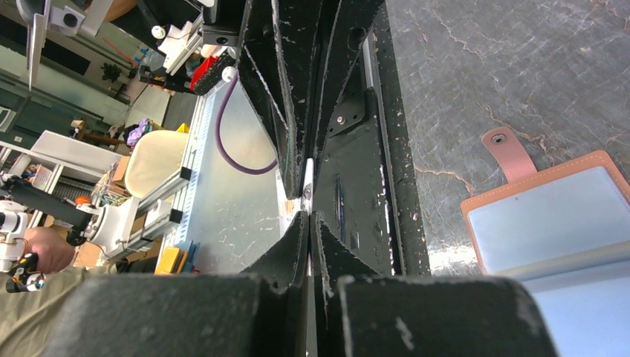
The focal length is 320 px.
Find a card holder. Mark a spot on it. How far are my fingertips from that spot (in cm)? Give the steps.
Where the fingertips would meet: at (310, 216), depth ≈ 14.9 cm
Card holder: at (547, 223), depth ≈ 22.6 cm
Ahead = object depth − fingertip depth = 22.6 − 14.9 = 7.7 cm
Right of the fingertips ≈ 16.8 cm
Down from the fingertips ≈ 1.4 cm
Total distance = √(ahead² + right² + down²) = √(7.7² + 16.8² + 1.4²) = 18.5 cm
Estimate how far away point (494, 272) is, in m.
0.238
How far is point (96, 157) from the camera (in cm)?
343.9
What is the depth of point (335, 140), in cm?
42.7
